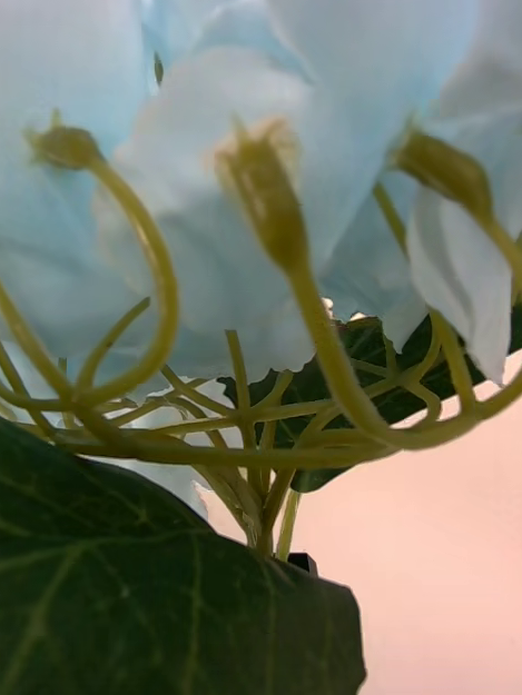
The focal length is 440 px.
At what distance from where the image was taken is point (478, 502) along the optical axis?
0.355 metres

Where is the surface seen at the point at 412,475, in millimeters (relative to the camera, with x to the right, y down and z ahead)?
(139, 118, 402)

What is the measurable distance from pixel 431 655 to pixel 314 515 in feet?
0.502

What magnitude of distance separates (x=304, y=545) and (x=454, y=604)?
14.7 centimetres

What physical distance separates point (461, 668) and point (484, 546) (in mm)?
85

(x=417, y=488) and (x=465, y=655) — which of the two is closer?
(x=465, y=655)

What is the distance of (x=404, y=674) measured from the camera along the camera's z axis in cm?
32.6

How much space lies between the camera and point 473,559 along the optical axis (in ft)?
1.104

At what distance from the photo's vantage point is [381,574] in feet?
1.227

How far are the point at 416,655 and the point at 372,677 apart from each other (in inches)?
1.62

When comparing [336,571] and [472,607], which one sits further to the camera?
[336,571]

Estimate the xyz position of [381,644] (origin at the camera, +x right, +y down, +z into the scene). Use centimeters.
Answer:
(9.6, 23.8, 34.6)

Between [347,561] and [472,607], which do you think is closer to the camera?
[472,607]

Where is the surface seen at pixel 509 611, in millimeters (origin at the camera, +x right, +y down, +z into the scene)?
(176, 187, 307)

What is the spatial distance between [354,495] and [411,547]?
2.85 inches

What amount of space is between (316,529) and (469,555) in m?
0.143

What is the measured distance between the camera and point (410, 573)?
360 mm

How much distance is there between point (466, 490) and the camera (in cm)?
36.5

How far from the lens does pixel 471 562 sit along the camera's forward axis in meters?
0.337

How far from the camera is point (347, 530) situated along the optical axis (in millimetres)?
412

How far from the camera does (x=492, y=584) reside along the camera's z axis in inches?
12.64
